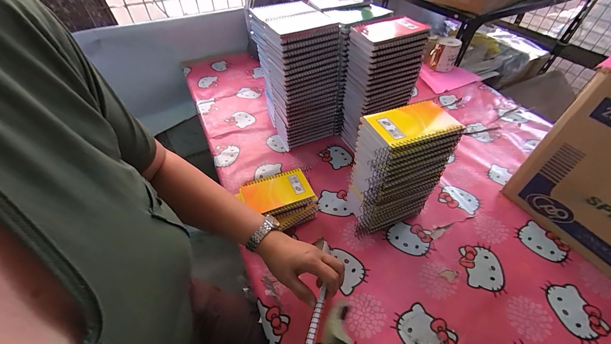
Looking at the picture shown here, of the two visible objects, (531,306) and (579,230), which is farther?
(579,230)

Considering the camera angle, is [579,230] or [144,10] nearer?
[579,230]

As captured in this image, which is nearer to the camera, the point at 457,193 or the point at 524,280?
the point at 524,280

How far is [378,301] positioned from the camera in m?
0.443

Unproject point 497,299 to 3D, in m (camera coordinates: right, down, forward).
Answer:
(0.324, 0.214, 0.444)

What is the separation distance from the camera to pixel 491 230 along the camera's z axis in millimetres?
529

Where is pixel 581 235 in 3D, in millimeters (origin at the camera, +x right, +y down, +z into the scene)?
(501, 114, 479)

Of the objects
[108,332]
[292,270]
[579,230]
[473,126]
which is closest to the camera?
[108,332]

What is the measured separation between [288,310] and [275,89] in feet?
1.493

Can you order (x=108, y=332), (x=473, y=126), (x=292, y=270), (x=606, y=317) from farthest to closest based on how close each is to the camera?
(x=473, y=126) > (x=606, y=317) > (x=292, y=270) > (x=108, y=332)

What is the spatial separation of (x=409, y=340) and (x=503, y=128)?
644 mm

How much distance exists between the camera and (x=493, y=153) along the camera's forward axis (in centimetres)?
67.6

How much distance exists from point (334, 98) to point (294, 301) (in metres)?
0.449

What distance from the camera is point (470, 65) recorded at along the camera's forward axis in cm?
110.2

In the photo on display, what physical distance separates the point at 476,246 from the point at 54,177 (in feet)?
2.004

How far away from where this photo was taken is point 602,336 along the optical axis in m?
0.403

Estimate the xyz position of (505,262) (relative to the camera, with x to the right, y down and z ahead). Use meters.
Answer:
(0.366, 0.166, 0.482)

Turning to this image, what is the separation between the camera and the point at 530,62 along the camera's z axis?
1248 millimetres

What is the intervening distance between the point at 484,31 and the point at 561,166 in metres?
1.350

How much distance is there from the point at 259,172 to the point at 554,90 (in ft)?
4.733

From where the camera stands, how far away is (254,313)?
471mm

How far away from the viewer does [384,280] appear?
466 millimetres

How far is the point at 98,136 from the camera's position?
0.761ft
